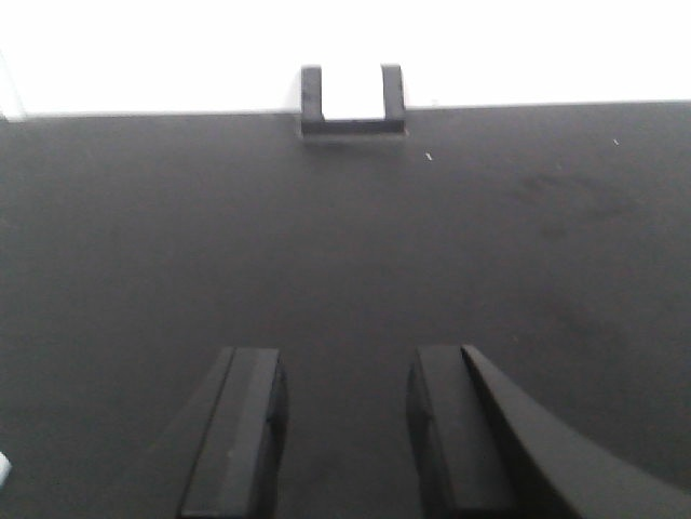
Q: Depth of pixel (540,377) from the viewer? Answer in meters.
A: Approximately 0.419 m
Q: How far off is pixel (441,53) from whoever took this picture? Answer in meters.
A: Approximately 0.761 m
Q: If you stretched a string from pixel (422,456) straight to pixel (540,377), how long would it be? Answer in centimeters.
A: Approximately 35.8 cm
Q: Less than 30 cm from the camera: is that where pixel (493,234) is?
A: No
